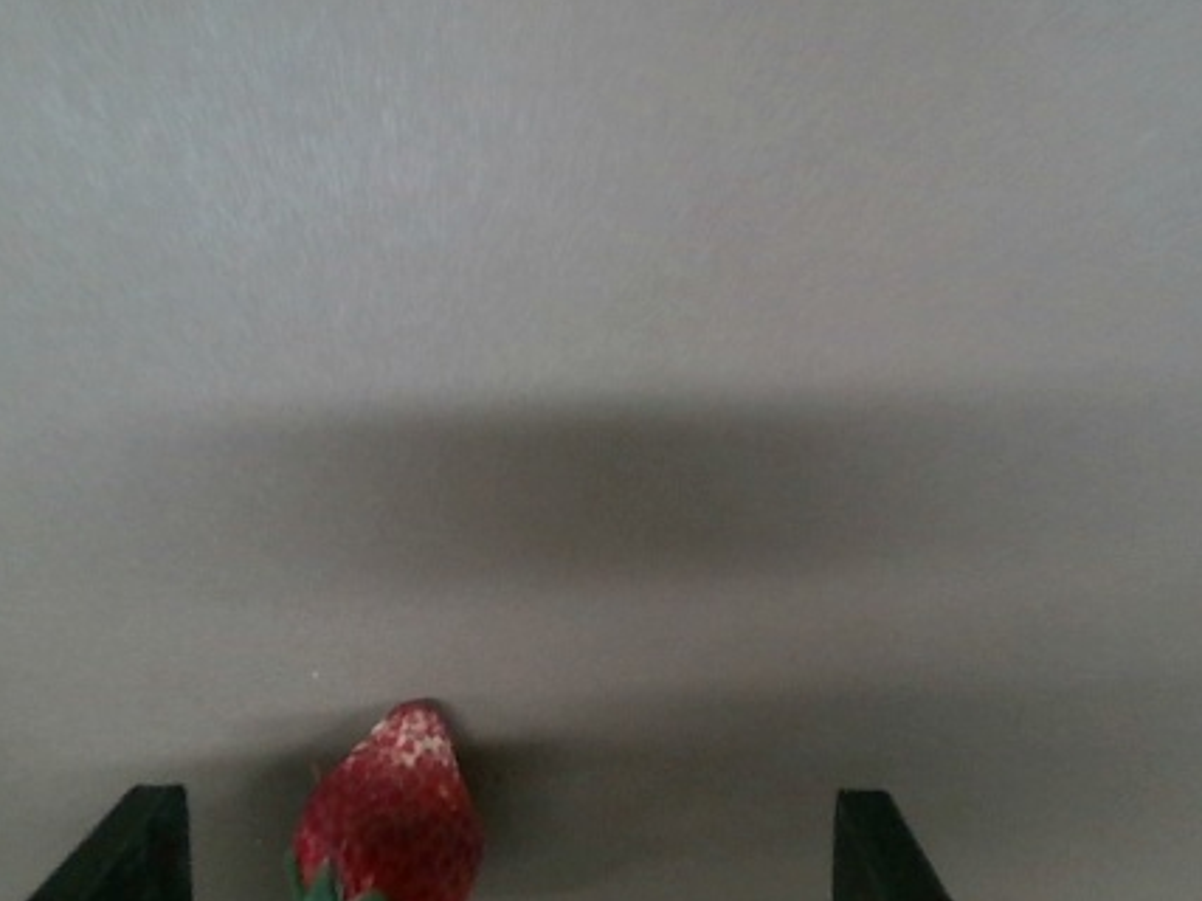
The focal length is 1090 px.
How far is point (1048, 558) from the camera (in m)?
0.199
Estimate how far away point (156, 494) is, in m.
0.180
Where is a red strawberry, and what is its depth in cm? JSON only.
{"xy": [384, 854], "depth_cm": 16.9}
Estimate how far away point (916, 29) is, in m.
0.188
